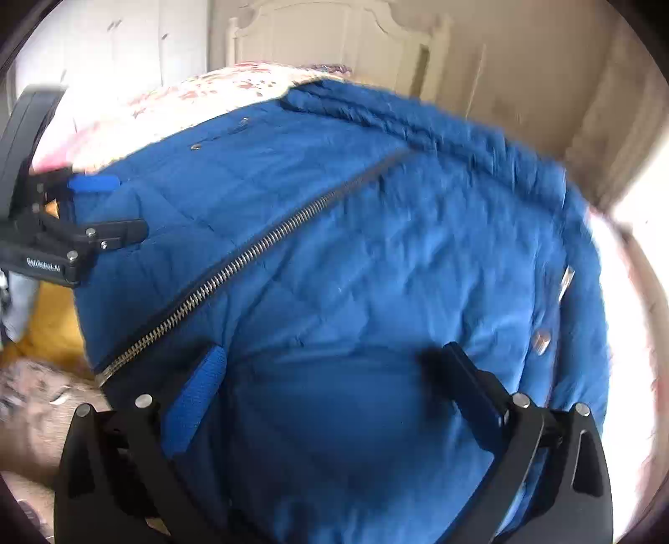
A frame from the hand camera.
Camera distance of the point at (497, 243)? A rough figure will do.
16 cm.
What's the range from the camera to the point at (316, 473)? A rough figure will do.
7 cm.
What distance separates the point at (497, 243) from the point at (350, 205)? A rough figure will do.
11 cm.
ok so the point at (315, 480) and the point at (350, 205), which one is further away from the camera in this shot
The point at (350, 205).
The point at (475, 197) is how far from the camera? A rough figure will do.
20 cm.
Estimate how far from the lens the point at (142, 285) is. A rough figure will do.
11 cm.
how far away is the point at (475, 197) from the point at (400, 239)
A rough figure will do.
11 cm.
